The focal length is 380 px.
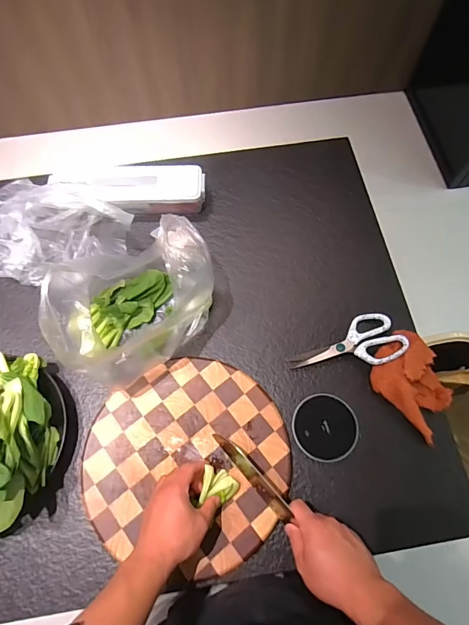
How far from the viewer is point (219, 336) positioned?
0.692 m

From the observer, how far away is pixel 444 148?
1.770m

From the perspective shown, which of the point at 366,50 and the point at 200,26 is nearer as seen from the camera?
the point at 200,26

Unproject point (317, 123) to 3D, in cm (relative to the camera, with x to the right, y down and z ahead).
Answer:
(43.9, -100.4, 202.1)

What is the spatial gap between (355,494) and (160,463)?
308 mm

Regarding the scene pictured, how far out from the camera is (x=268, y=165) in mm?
836

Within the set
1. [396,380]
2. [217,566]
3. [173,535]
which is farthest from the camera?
[396,380]

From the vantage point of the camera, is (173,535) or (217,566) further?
(217,566)

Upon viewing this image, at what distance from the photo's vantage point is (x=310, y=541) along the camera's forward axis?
0.463 meters

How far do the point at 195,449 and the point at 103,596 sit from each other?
9.22 inches

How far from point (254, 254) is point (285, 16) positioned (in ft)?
4.785

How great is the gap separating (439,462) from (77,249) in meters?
0.742

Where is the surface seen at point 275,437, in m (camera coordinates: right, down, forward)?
(0.065, 0.200, 0.608)

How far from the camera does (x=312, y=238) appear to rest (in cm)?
76.6

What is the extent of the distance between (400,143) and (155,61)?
4.102 feet

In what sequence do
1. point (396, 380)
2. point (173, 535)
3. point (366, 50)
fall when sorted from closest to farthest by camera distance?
point (173, 535), point (396, 380), point (366, 50)

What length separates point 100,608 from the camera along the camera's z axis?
38.3cm

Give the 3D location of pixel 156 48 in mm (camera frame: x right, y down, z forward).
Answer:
(-336, -1132, 1632)

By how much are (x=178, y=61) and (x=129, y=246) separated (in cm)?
138.4

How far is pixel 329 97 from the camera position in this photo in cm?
193.8

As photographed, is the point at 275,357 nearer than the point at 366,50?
Yes

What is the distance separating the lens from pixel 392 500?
1.924ft

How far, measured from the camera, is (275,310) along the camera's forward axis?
70.9 centimetres
